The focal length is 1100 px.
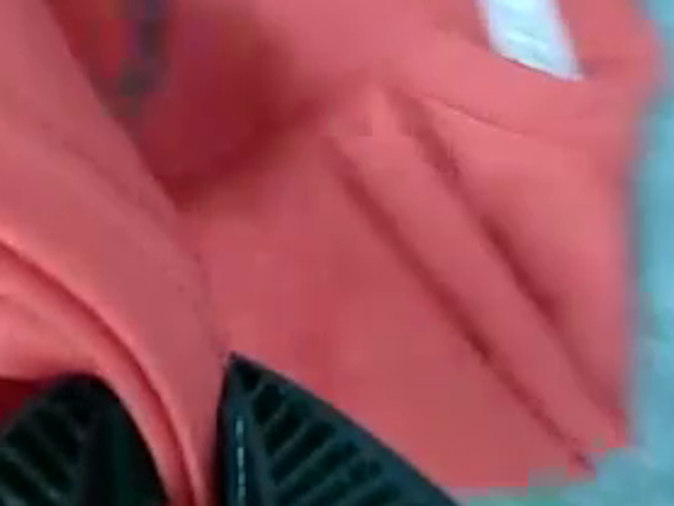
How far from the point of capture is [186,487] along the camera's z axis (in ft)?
0.409

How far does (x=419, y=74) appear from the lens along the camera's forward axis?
21.2cm

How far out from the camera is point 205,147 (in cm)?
21.3

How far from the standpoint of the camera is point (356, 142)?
8.39 inches

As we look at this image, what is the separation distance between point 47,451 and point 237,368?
2.8 cm

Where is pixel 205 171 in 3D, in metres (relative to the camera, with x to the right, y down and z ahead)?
(-0.025, -0.016, 0.213)

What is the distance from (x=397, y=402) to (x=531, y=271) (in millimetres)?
37

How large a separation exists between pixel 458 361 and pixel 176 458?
0.105 meters

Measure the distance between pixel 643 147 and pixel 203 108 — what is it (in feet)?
0.304

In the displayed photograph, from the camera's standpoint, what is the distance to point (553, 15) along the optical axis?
0.214 m

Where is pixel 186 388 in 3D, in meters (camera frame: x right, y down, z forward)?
(-0.017, 0.015, 0.124)

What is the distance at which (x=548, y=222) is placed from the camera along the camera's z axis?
22.2 centimetres

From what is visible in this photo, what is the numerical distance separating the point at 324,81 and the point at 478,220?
4.0 centimetres

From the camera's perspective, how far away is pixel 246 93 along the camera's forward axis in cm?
21.1

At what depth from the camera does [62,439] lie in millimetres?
112

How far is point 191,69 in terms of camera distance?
8.23 inches

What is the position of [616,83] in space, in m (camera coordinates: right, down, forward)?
(0.054, -0.033, 0.219)
